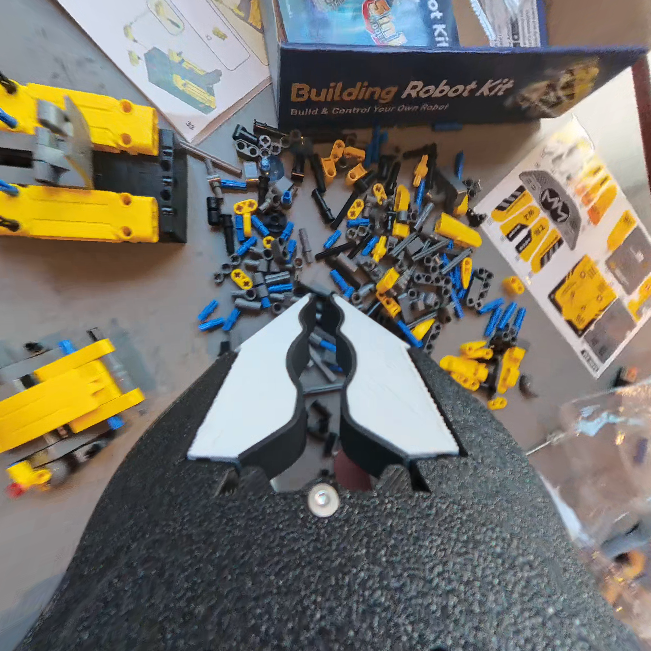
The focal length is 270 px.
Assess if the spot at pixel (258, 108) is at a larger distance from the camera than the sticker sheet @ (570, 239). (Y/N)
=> N
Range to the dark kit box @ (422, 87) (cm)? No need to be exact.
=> 16 centimetres
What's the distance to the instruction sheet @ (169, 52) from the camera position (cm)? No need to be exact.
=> 17 centimetres
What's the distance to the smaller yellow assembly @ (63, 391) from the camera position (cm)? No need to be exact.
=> 14 centimetres
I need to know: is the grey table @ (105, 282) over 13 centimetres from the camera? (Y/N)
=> Y
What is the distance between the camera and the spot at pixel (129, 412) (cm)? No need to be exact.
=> 18 centimetres
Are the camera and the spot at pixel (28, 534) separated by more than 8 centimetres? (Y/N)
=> Y
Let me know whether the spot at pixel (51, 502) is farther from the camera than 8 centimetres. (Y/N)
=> Y
